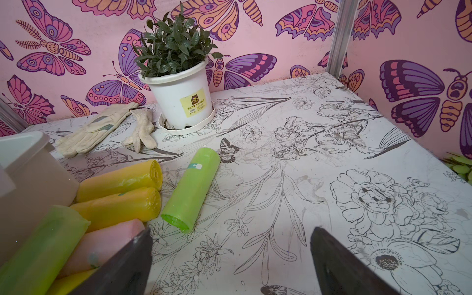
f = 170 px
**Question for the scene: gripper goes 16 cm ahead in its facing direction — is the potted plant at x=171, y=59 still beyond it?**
yes

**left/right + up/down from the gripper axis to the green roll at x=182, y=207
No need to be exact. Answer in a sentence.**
The sideways and vertical offset from the gripper's axis to the green roll at x=182, y=207 is 7 cm left and 9 cm down.

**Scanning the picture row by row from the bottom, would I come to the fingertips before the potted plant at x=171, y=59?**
Yes.

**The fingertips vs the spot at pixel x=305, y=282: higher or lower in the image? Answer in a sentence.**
In the image, the fingertips appear higher than the spot at pixel x=305, y=282.

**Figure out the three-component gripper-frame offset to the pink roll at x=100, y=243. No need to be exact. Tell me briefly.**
Should be 17 cm left, 12 cm down and 8 cm forward.

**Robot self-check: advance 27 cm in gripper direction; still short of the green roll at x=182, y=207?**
no

